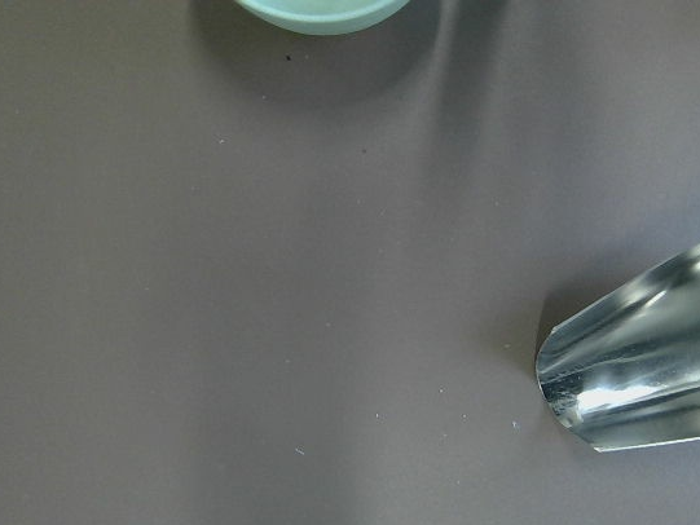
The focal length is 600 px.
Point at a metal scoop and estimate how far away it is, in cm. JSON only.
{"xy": [682, 342], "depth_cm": 30.6}
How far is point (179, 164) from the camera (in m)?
0.327
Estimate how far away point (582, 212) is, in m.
0.327
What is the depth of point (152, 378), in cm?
32.9
